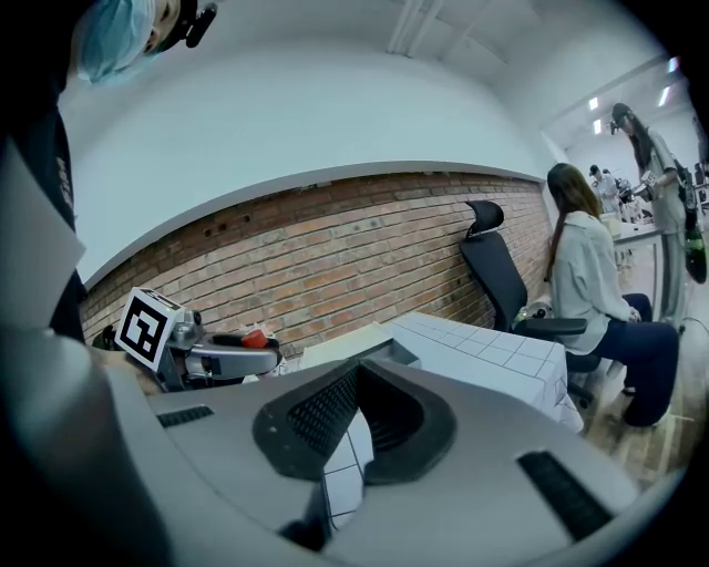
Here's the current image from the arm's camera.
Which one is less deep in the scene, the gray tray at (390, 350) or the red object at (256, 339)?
red object

